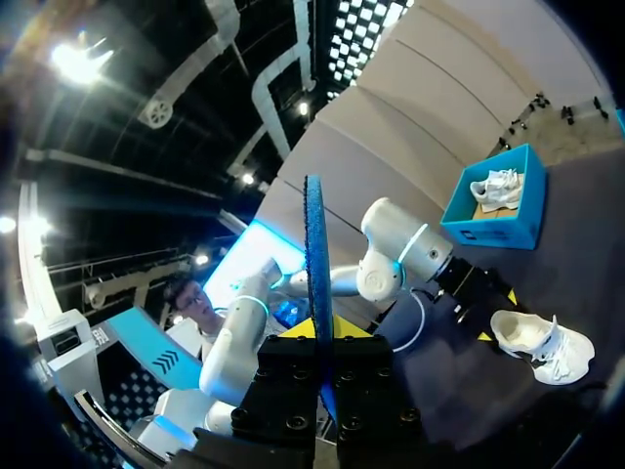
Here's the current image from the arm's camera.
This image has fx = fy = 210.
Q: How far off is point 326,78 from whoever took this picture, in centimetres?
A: 463.8cm.
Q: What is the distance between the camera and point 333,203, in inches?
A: 75.2in.
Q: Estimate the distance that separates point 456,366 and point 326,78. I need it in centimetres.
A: 659.7cm.
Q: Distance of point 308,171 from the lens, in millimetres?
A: 1858mm.
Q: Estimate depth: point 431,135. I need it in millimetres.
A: 1897mm.
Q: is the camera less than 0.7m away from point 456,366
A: Yes.
